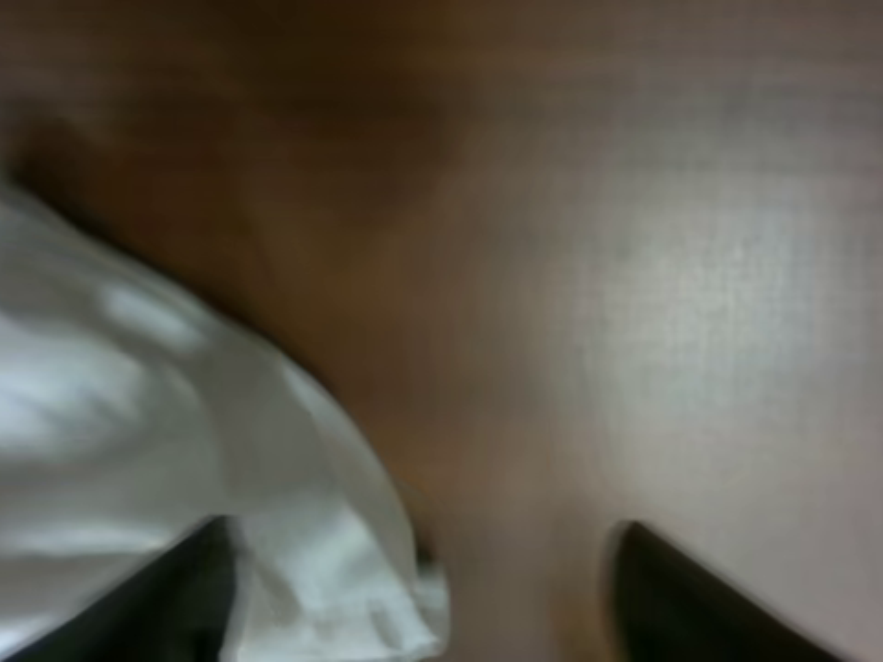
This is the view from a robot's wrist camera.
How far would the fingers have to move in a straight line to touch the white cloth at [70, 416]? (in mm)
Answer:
~91 mm.
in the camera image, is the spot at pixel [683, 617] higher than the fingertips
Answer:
No.
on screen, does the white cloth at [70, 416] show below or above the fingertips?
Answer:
Above.
